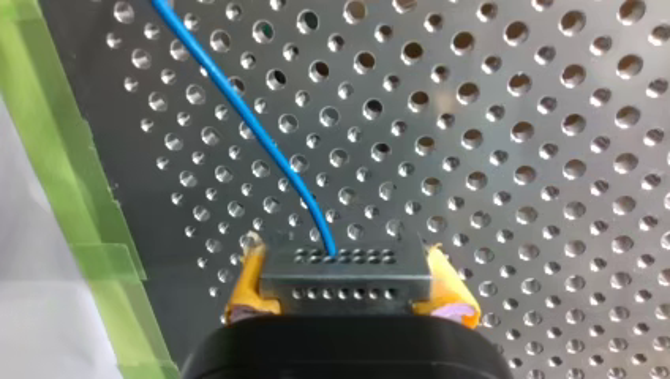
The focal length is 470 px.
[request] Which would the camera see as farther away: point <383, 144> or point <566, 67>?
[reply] point <383, 144>
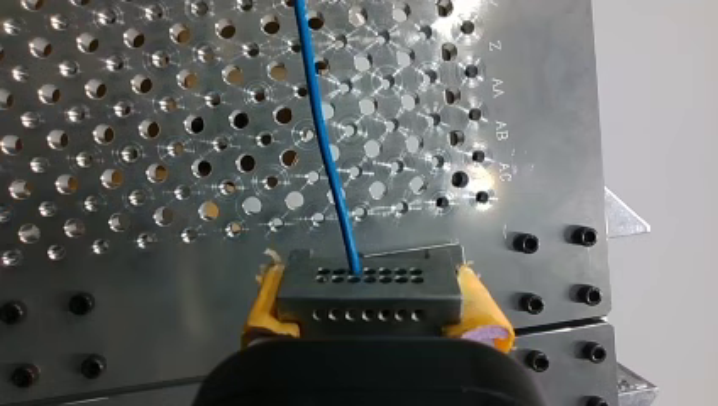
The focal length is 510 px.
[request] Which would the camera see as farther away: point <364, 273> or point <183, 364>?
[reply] point <183, 364>
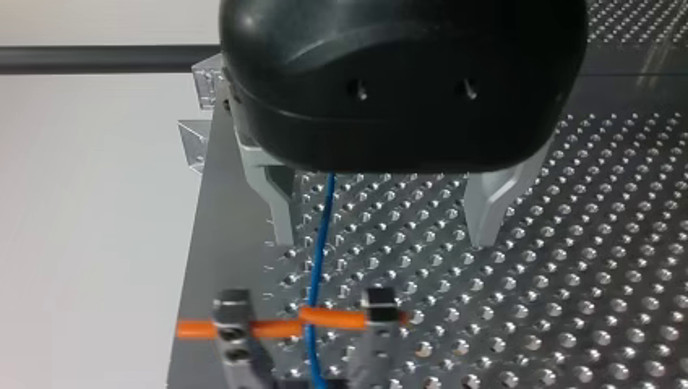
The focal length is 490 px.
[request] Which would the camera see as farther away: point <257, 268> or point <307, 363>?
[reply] point <257, 268>
